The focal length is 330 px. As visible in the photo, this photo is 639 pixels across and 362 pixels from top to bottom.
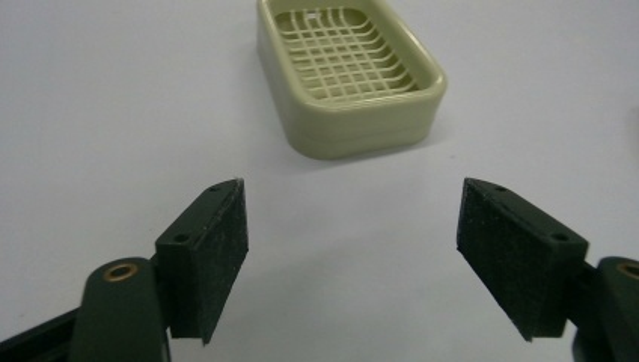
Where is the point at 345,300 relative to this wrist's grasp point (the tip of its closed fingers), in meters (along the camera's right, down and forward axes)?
(0.001, 0.040, 0.017)

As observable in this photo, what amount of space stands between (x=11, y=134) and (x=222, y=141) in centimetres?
10.5

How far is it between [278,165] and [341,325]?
0.270ft

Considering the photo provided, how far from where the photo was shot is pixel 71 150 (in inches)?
6.42

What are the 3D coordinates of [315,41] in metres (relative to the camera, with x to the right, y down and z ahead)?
(-0.003, -0.089, 0.208)

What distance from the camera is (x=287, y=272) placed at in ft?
0.45

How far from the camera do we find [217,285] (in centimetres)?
7.6

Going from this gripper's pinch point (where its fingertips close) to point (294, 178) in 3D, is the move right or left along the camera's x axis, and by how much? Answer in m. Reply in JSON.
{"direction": "left", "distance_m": 0.022}

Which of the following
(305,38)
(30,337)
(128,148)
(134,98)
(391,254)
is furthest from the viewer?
(305,38)

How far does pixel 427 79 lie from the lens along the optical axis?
174 millimetres

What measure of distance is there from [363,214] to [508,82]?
0.525 ft

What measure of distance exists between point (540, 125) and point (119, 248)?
0.24 metres

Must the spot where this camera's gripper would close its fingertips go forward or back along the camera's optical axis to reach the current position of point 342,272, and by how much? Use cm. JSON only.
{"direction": "forward", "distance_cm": 2.4}

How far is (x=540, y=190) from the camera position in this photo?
0.566ft

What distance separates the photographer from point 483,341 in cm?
12.5

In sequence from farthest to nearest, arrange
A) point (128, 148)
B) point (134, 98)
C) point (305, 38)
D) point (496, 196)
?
point (305, 38), point (134, 98), point (128, 148), point (496, 196)

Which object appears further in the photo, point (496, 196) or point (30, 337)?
point (496, 196)

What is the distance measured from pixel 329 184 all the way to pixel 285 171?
2.3 cm

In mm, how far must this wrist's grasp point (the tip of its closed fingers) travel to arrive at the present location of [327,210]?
42

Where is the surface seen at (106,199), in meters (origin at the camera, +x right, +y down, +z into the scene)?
(-0.097, 0.008, 0.148)

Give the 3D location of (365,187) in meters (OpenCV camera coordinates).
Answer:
(0.023, 0.003, 0.164)

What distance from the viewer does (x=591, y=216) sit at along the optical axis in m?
0.17

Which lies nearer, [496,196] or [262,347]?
[496,196]

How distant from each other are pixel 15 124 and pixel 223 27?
13.9cm

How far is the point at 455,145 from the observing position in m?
0.19

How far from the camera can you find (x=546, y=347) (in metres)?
0.13
